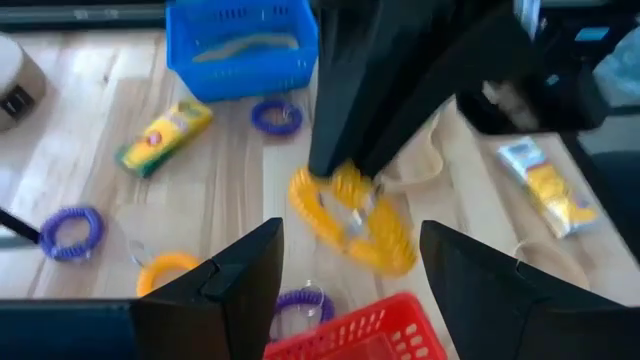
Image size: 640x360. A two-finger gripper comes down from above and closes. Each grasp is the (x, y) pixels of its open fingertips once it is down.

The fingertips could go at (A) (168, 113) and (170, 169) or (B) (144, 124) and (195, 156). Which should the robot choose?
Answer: B

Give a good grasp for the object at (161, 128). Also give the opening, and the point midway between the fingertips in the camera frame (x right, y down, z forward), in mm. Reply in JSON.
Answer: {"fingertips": [[143, 124], [196, 156]], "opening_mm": 75, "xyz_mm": [-154, -42, 323]}

